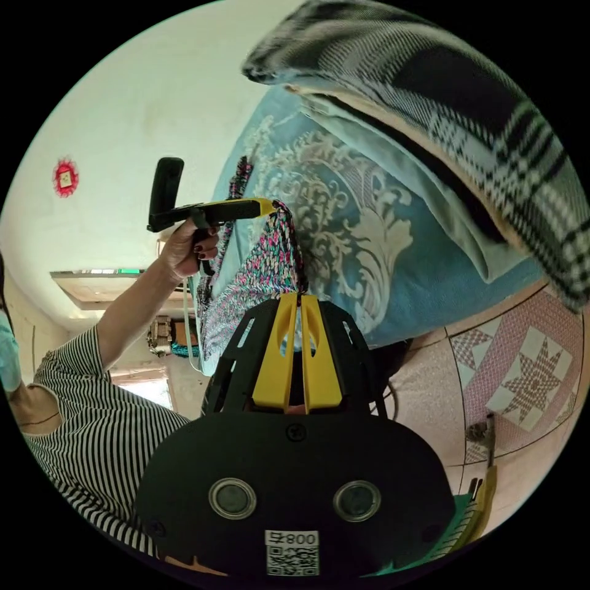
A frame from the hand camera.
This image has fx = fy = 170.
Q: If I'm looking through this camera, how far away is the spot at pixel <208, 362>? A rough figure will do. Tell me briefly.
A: Looks like 1180 millimeters.
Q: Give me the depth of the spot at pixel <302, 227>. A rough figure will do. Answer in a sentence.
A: It's roughly 309 millimeters from the lens.
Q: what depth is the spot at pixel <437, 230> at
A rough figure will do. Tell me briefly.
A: Estimated at 131 millimeters.
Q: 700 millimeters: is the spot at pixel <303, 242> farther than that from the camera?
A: Nope
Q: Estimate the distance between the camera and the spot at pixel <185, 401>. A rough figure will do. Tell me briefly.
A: Looks like 3282 millimeters.
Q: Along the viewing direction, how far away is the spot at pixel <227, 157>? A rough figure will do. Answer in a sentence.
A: I'd say 848 millimeters.
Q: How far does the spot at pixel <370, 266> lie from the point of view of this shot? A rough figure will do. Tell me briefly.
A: About 202 millimeters from the camera.
